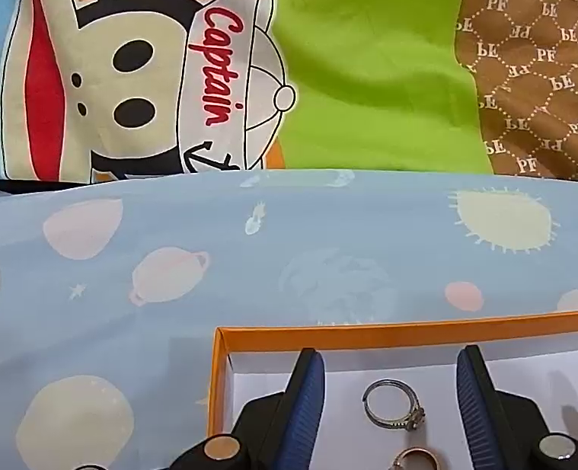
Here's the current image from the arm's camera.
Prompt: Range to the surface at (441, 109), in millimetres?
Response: About 316 millimeters.

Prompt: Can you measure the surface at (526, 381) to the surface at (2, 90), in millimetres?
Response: About 363 millimeters.

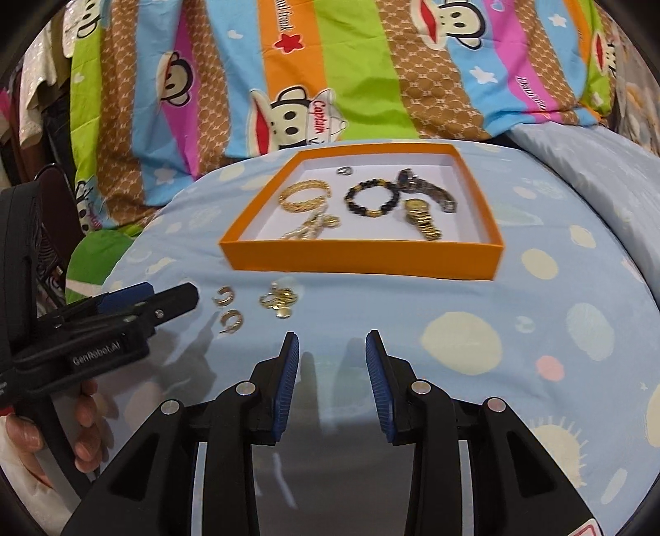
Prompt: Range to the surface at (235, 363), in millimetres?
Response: About 148 millimeters.

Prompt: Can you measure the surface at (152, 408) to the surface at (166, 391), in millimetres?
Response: About 19 millimeters.

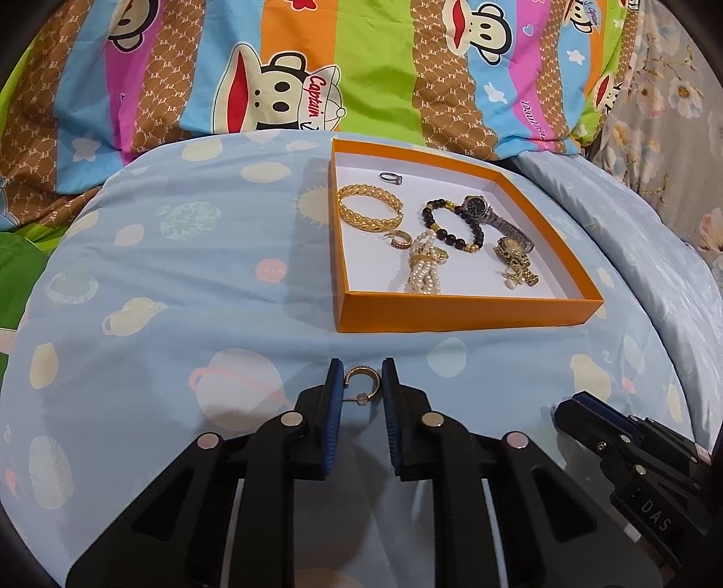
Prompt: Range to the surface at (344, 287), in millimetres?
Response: About 122 millimeters.

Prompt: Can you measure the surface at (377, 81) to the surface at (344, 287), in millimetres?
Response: About 438 millimeters.

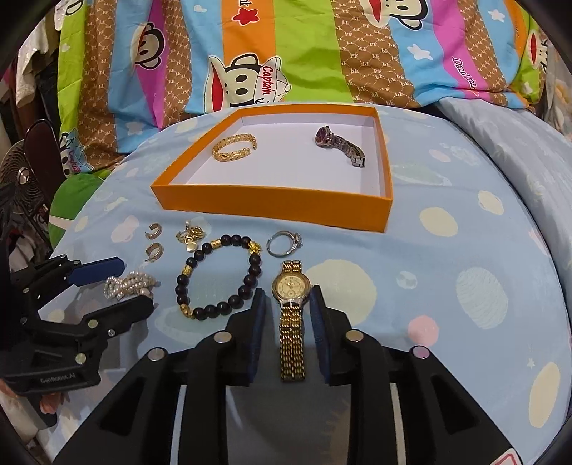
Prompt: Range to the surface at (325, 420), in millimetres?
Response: About 80 millimeters.

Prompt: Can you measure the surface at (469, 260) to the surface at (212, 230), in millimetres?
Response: About 201 millimeters.

